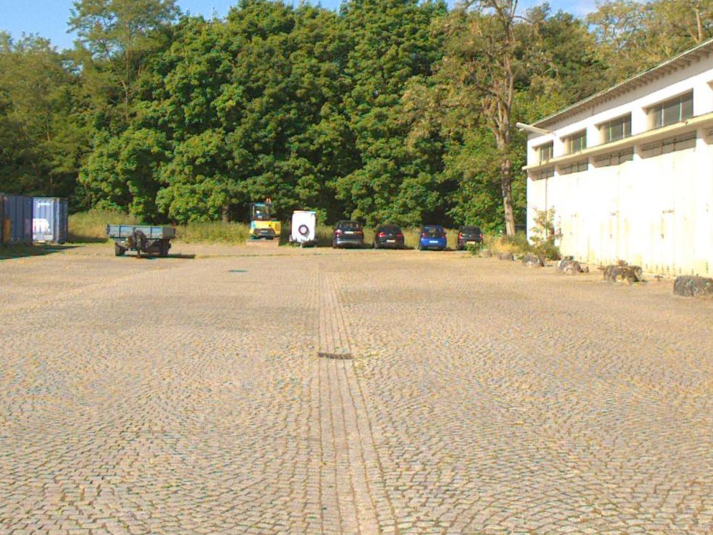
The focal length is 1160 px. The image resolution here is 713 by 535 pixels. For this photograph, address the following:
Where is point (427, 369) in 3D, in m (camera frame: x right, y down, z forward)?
(0.77, 1.06, 12.69)

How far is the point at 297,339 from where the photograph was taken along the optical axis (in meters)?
16.4

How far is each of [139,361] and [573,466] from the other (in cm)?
702

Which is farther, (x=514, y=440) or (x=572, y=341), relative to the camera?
(x=572, y=341)

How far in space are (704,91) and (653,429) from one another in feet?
73.6

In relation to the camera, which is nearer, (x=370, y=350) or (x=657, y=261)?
(x=370, y=350)

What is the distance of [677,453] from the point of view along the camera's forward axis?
25.4 ft

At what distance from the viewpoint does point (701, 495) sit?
6.63 m

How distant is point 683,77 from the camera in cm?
3111

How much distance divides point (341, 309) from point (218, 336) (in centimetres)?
600

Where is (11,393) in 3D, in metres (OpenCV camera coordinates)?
(-3.14, 1.09, 10.56)

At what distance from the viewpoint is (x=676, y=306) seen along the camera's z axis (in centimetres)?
2089

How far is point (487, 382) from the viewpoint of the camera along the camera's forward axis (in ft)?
38.1

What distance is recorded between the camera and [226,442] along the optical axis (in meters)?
8.56

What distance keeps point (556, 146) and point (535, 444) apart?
40.2 meters

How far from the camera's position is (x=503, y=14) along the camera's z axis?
56.4 metres

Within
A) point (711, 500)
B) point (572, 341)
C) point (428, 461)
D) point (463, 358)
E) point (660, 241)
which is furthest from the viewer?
point (660, 241)

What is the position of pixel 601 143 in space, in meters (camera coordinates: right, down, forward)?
(8.21, -3.95, 38.74)

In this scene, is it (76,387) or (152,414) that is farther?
(76,387)

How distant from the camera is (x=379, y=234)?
229 feet

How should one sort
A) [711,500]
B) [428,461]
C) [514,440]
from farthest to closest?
[514,440] > [428,461] > [711,500]

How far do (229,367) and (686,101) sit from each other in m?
21.8

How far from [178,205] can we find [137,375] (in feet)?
225
